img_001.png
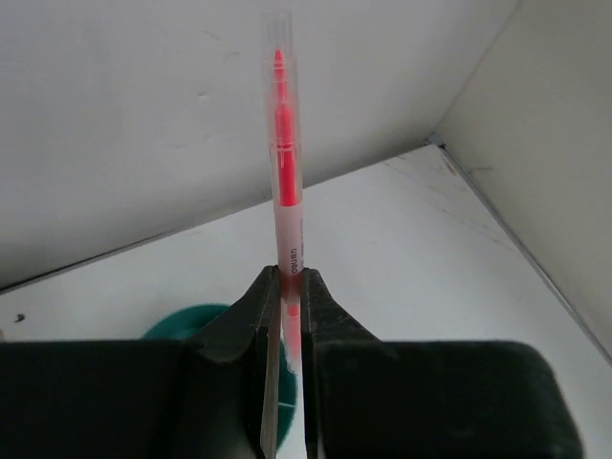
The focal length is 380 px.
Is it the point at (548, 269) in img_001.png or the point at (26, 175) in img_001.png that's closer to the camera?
The point at (26, 175) in img_001.png
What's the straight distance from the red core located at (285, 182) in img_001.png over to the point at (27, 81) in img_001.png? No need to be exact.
25 centimeters
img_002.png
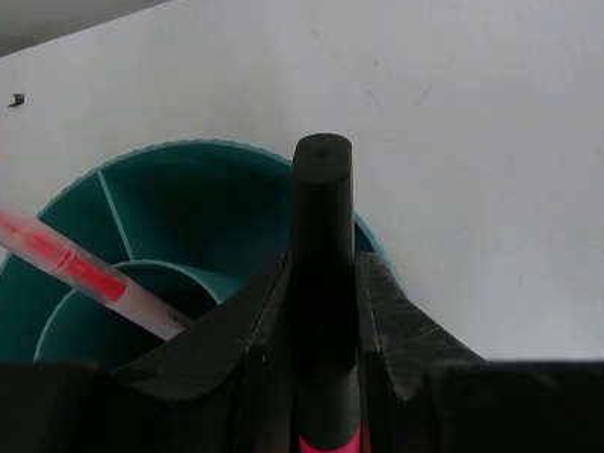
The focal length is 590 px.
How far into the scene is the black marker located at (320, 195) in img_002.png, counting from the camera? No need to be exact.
11 centimeters
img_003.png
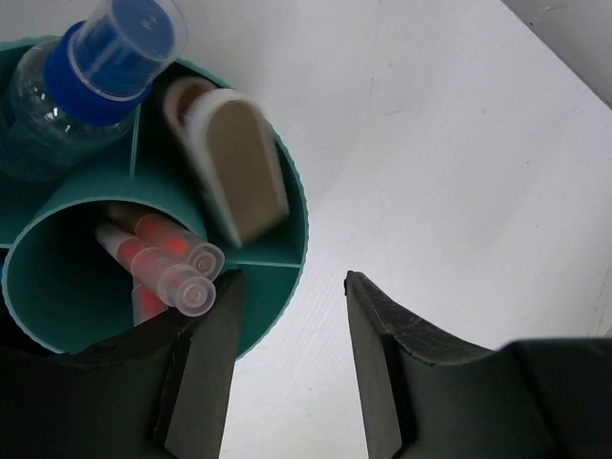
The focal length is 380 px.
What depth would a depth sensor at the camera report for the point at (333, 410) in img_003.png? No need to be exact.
36 centimeters
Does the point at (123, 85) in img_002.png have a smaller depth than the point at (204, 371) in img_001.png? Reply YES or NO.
NO
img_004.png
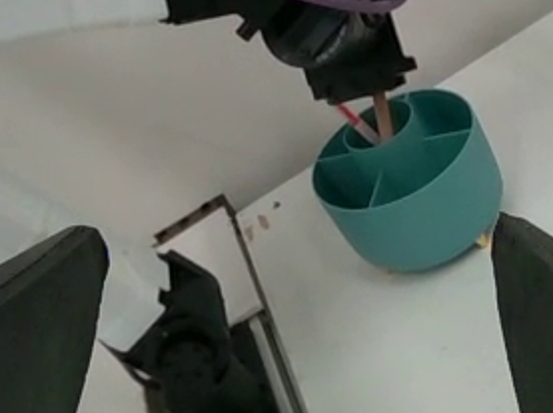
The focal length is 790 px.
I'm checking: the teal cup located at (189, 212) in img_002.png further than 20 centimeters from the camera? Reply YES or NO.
YES
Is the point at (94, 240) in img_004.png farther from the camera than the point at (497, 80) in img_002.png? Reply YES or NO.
NO
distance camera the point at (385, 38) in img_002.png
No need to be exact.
29 centimeters
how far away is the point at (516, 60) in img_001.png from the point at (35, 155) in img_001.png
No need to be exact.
61 centimeters
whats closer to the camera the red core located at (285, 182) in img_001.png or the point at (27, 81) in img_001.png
The red core located at (285, 182) in img_001.png
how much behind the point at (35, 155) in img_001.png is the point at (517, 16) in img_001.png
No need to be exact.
20 centimeters
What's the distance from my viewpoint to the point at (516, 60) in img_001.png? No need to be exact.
54 centimeters
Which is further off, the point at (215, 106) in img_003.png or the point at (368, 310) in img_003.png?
The point at (215, 106) in img_003.png
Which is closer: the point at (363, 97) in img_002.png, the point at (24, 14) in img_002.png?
The point at (363, 97) in img_002.png
